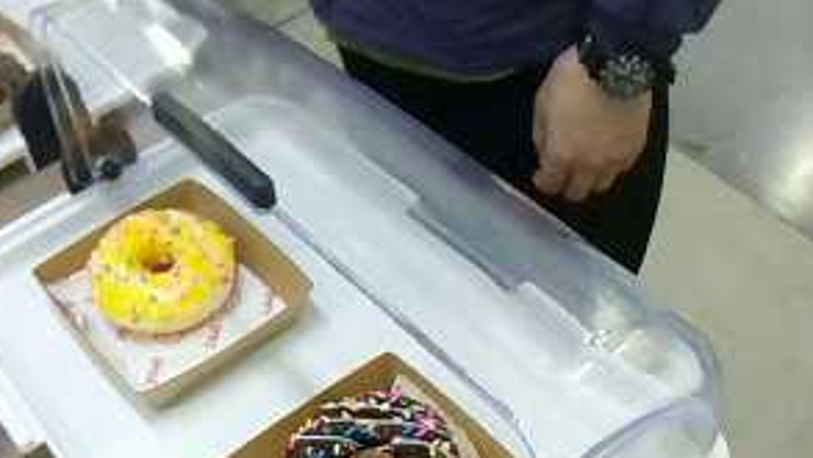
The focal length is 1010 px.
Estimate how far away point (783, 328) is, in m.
1.591
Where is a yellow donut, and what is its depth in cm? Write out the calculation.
Location: (162, 267)
Edges: (90, 272), (234, 272)
Size in the image = 234 - 90 = 144 px
True size ≈ 9.2 cm
Depth = focal length · true size / size in the image = 1010 · 9.2 / 144 = 64.5 cm
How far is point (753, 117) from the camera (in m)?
1.983
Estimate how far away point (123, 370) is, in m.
0.605
